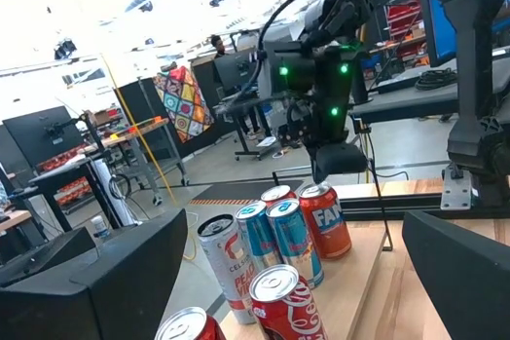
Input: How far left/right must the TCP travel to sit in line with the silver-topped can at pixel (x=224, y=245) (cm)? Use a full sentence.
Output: Seen from the wrist camera, the silver-topped can at pixel (x=224, y=245) is offset from the fingertips by 6.8 centimeters left.
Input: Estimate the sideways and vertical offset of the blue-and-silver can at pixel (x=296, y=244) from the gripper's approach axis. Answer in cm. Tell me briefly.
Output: The gripper should go 3.0 centimeters right and 20.4 centimeters down.
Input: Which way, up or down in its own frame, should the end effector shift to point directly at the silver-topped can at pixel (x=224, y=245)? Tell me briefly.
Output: Move the gripper down.
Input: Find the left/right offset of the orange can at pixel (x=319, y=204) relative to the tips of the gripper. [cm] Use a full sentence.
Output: The left/right gap between the gripper fingers and the orange can at pixel (x=319, y=204) measures 7.1 centimeters right.
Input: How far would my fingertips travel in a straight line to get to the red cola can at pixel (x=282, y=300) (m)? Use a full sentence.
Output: The distance separating the red cola can at pixel (x=282, y=300) from the fingertips is 0.224 meters.
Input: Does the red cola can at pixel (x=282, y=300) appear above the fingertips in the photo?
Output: Nope.
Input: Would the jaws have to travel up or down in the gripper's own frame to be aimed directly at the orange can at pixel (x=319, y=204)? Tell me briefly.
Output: It's down in the gripper's frame.
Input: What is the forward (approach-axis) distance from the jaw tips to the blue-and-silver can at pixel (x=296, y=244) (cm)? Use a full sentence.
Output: Only counting the approach direction, the blue-and-silver can at pixel (x=296, y=244) is forward of the fingertip plane by 29.5 centimeters.
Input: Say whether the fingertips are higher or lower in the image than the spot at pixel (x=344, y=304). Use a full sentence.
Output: The fingertips are higher in the image.
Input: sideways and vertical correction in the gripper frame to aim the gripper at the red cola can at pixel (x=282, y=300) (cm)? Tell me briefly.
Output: Move the gripper 0.4 centimeters right and 17.0 centimeters down.
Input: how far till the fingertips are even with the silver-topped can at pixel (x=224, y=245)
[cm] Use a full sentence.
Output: The forward offset of the silver-topped can at pixel (x=224, y=245) from the gripper's fingertips along the gripper's pointing direction is 25.8 centimeters.
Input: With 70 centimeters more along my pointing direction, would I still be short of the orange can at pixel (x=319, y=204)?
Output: nope
